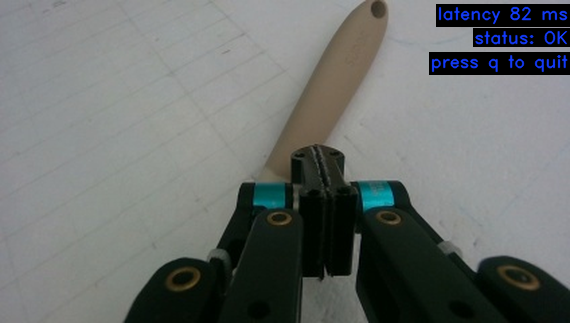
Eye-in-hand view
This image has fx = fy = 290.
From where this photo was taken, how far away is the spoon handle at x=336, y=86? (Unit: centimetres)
Approximately 13.0 centimeters

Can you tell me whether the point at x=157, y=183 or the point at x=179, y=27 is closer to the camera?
The point at x=157, y=183

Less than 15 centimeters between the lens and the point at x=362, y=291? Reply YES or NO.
YES

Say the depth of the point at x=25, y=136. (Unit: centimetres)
Approximately 13.9 centimeters

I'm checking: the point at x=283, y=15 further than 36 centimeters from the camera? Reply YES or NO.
NO

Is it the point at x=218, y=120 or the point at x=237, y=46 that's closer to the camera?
The point at x=218, y=120

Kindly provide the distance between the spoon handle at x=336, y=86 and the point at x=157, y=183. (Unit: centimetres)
Approximately 8.8 centimeters

